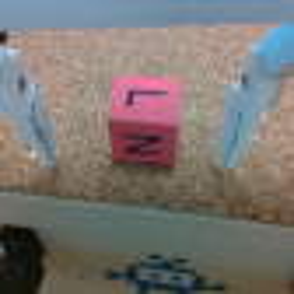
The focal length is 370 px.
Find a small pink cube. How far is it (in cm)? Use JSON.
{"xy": [145, 120], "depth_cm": 18.2}
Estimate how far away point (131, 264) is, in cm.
26.5
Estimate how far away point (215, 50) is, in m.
0.272
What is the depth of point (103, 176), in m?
0.205
